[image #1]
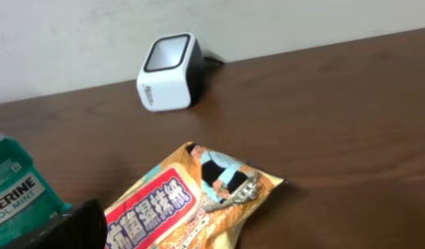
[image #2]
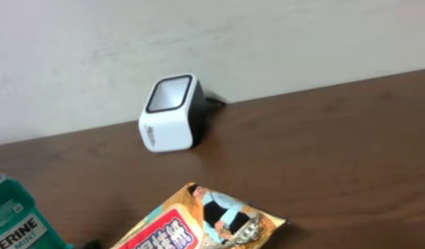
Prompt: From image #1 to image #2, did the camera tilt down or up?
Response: up

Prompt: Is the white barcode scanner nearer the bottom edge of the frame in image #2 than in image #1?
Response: yes

